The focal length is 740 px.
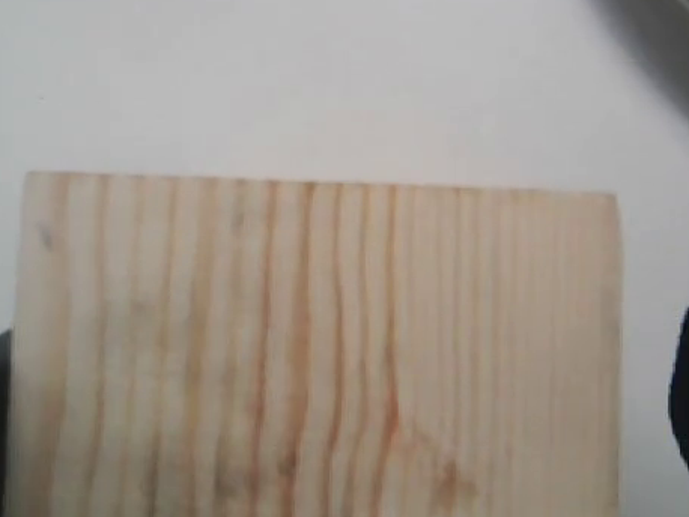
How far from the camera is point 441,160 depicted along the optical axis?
0.568 ft

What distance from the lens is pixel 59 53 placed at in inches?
7.27

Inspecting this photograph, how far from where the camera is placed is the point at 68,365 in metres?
0.102

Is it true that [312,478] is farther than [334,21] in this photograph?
No

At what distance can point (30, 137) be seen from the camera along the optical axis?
0.612 feet

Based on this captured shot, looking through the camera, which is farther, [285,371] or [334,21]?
[334,21]

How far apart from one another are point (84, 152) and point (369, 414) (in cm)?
11.9

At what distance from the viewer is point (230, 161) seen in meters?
0.180

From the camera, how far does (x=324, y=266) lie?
98 millimetres

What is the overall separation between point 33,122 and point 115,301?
0.104m

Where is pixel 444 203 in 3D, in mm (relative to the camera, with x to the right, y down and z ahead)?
(13, -7, 97)

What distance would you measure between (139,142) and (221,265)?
0.094 metres

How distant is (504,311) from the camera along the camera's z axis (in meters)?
0.096

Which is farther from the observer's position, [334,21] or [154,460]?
[334,21]

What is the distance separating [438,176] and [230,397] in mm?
90

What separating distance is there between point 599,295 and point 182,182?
5.7cm

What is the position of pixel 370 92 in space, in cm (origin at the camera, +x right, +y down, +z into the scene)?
(0.6, -4.0, 17.5)

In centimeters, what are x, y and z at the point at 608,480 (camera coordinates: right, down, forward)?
(3.3, 2.7, 9.5)

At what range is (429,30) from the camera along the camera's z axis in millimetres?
172

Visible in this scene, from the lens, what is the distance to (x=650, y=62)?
166 millimetres

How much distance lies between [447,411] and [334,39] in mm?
108
